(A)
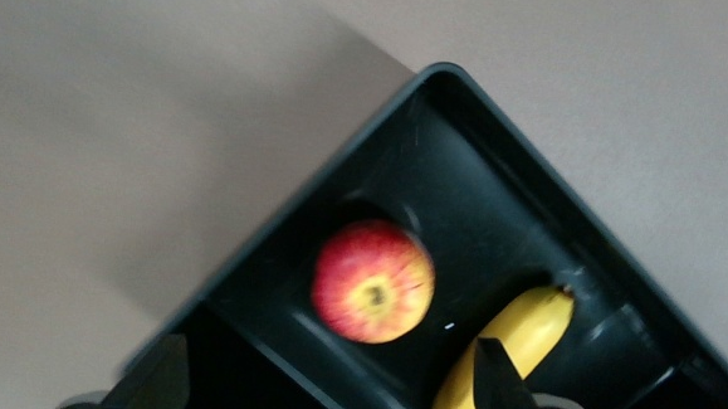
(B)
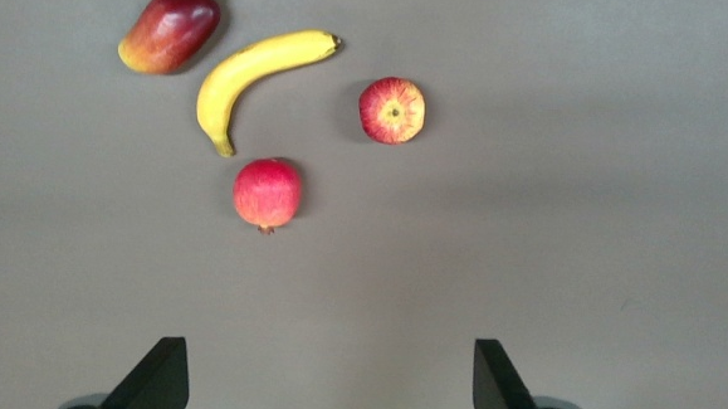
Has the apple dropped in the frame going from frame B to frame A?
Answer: yes
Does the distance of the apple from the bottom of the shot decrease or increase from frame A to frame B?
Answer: increase
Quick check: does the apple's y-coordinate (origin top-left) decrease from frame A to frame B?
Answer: yes
